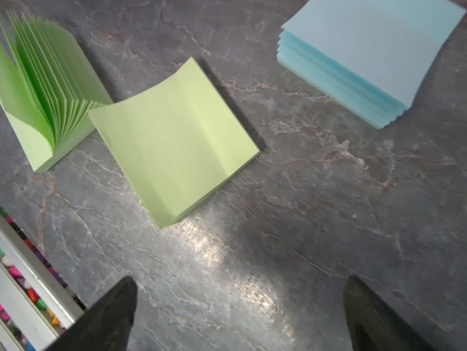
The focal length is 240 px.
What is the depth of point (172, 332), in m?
0.16
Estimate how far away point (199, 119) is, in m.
0.16
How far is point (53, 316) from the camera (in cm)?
18.8
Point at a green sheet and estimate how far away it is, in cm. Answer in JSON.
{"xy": [180, 144], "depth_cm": 15.2}
